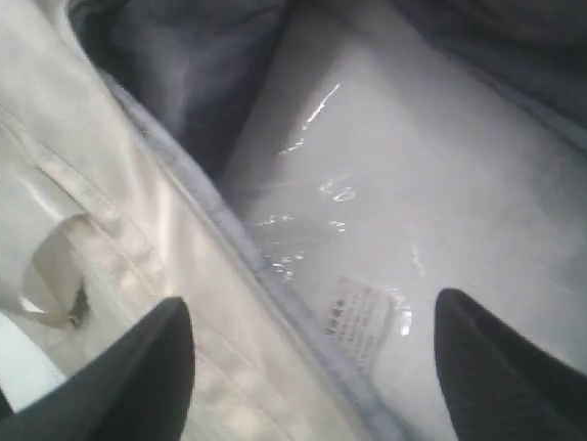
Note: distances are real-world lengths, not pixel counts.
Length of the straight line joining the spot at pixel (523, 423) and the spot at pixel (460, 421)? about 0.032 m
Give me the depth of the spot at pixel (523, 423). about 0.076 m
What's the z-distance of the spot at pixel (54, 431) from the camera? about 0.070 m
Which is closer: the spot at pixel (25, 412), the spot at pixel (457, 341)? the spot at pixel (25, 412)
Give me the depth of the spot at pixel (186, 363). about 0.116 m
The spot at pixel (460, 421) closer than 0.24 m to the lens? yes
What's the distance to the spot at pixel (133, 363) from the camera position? about 0.089 m
